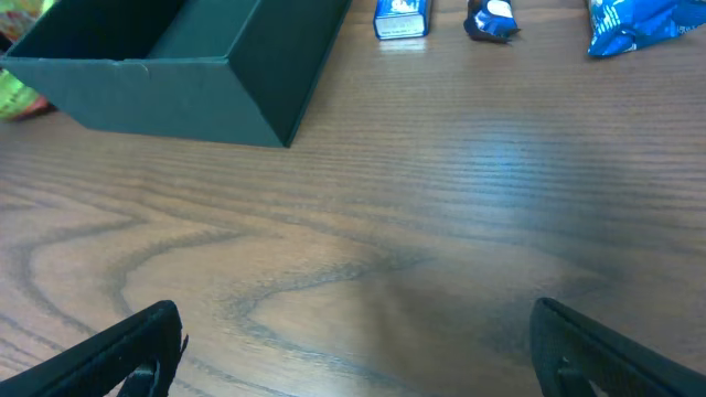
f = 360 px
| distance, fingertips to the blue Eclipse mint pack located at column 489, row 25 | 224 mm. |
| the blue chocolate bar located at column 400, row 21 sideways correction | Right by 36 mm. |
| fingertips to the blue chocolate bar located at column 400, row 21 along approach axis | 222 mm. |
| the blue cookie packet located at column 633, row 23 in-plane TCP correction | Right by 157 mm and up by 77 mm. |
